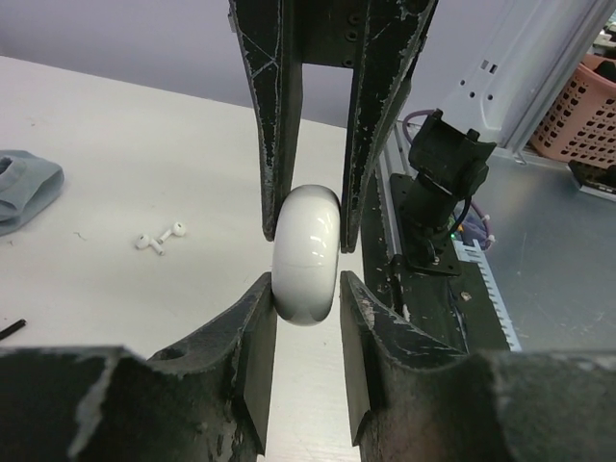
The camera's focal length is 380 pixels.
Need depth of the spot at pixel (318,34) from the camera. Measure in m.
0.14
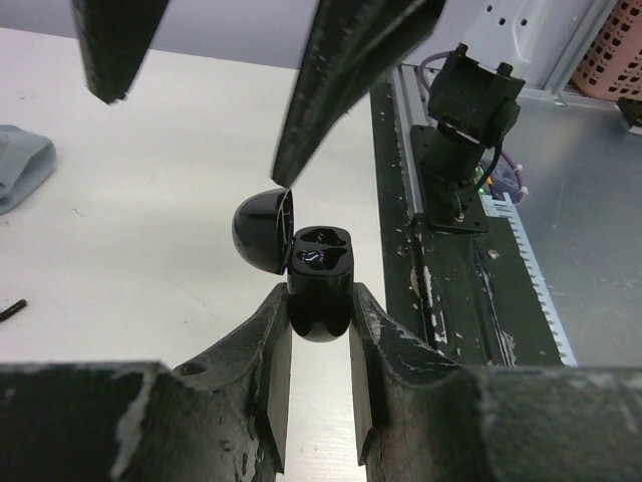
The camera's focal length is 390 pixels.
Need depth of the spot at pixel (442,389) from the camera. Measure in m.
0.04
